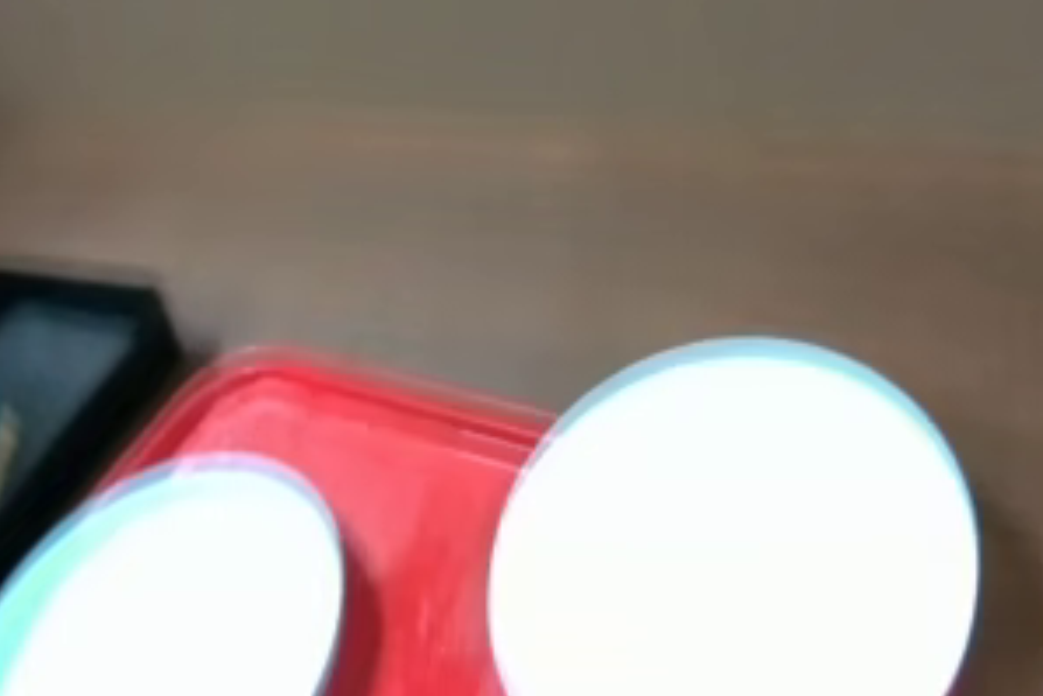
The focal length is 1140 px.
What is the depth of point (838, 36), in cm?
58.9
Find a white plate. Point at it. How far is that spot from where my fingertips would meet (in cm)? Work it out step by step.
Where the fingertips would meet: pixel (522, 626), depth ≈ 9.5 cm
White plate: pixel (733, 568), depth ≈ 44.8 cm
Forward = object depth − fingertip depth = 44.8 − 9.5 = 35.3 cm
Right of the fingertips ≈ 8.2 cm
Down from the fingertips ≈ 10.7 cm
Straight-line distance = √(forward² + right² + down²) = √(35.3² + 8.2² + 10.7²) = 37.8 cm
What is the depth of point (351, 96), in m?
0.792
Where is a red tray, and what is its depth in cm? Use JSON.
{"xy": [407, 452], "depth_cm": 54.9}
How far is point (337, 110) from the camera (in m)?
0.807
